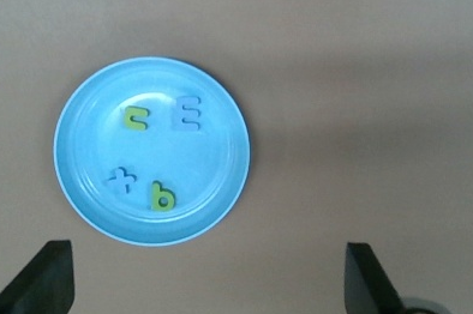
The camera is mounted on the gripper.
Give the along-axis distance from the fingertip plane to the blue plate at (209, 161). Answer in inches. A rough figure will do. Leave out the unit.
13
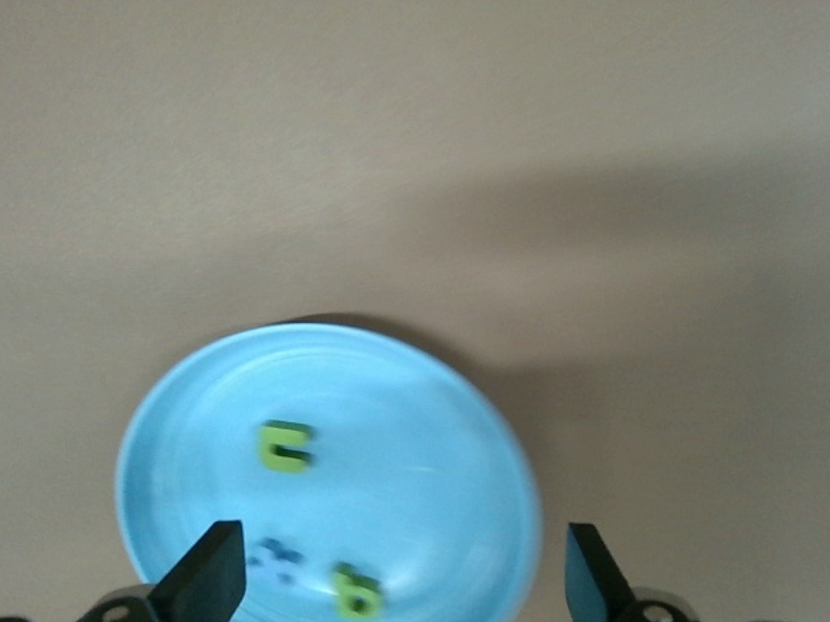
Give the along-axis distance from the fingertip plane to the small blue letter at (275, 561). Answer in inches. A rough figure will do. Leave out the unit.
5
